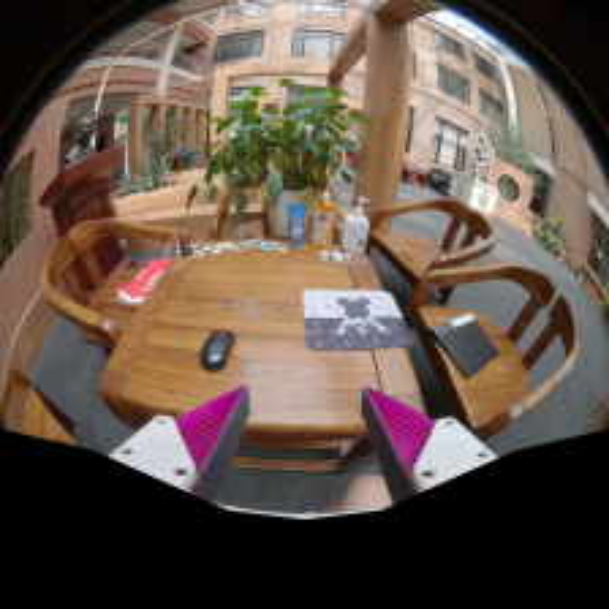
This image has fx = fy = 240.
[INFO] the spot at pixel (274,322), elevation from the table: 0.00 metres
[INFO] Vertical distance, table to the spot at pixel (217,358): 0.02 metres
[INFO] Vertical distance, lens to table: 0.39 metres
